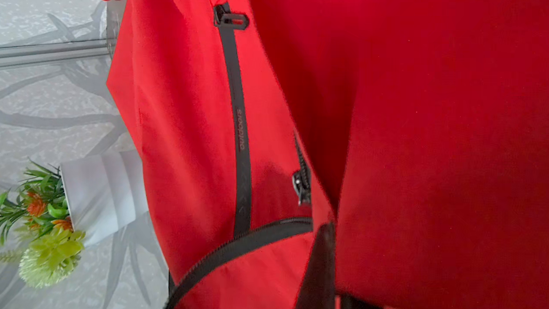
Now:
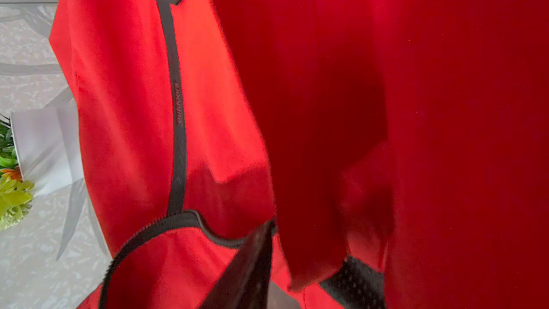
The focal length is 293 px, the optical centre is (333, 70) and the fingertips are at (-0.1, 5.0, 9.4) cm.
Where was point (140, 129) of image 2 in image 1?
[201, 158]
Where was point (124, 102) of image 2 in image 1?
[186, 132]
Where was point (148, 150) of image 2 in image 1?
[209, 177]
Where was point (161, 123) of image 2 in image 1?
[221, 149]
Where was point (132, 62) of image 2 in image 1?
[193, 93]
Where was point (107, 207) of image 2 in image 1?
[170, 240]
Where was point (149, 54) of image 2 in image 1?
[210, 83]
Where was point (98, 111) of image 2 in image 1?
[160, 145]
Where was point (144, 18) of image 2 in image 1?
[205, 48]
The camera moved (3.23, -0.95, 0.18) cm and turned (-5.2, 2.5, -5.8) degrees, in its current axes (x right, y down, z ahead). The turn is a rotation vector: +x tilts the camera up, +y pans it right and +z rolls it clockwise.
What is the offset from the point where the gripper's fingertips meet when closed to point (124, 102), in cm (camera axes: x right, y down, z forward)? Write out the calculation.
In image 1: (186, 132)
Lens distortion: small
With the camera's turn undone = (186, 132) rotated by (5.2, -2.5, 5.8) degrees = (167, 90)
Parallax in x = 167 - 124 = 43 px
Pixels from centre = 167 - 333 = -166 px
Depth = (focal length * move right - pixels from centre * move ahead) / parallax = (293 * 3.23 - (-166) * 0.18) / 43 = (946.39 - (-29.88)) / 43 = 976.27 / 43 = 22.7 cm
Right of the camera: about -16.2 cm
Down from the camera: about 2.3 cm
From the fingertips = (right, down, depth) - fingertips = (-16.2, 2.3, 22.7) - (-0.1, 5.0, 9.4) = (-16.1, -2.7, 13.3) cm
Would closing now pinch that exact spot? no
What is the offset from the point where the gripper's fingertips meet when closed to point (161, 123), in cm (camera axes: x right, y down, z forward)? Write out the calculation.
In image 1: (221, 149)
Lens distortion: small
With the camera's turn undone = (221, 149) rotated by (5.2, -2.5, 5.8) degrees = (202, 110)
Parallax in x = 202 - 161 = 41 px
Pixels from centre = 202 - 333 = -131 px
Depth = (focal length * move right - pixels from centre * move ahead) / parallax = (293 * 3.23 - (-131) * 0.18) / 41 = (946.39 - (-23.58)) / 41 = 969.97 / 41 = 23.7 cm
Right of the camera: about -14.0 cm
Down from the camera: about 4.0 cm
From the fingertips = (right, down, depth) - fingertips = (-14.0, 4.0, 23.7) - (-0.1, 5.0, 9.4) = (-13.9, -1.0, 14.3) cm
Would closing now pinch that exact spot? no
